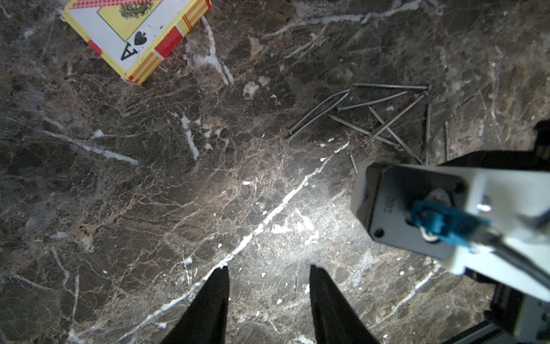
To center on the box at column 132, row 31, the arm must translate left.
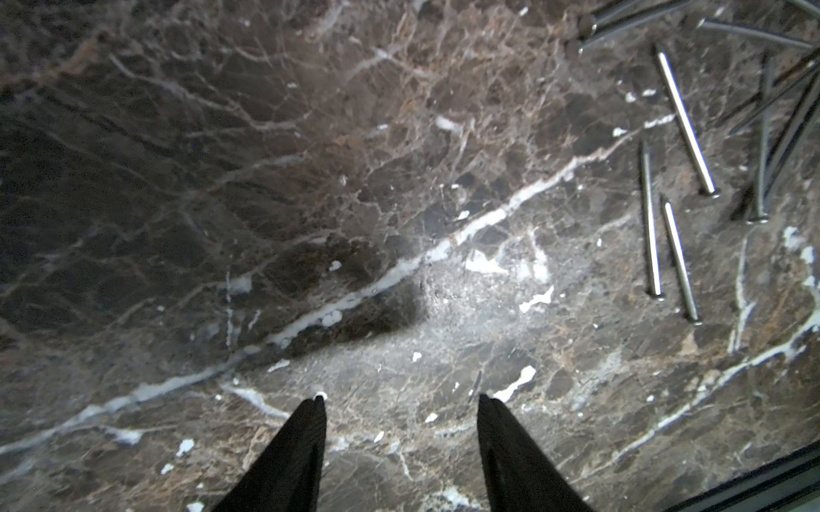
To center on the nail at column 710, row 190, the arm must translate right.
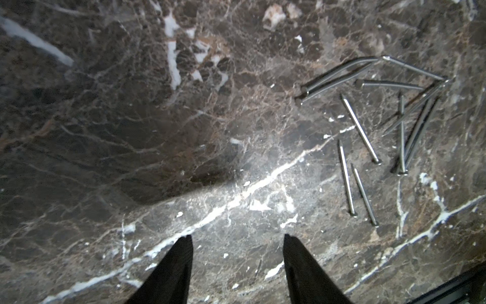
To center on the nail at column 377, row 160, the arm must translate right.
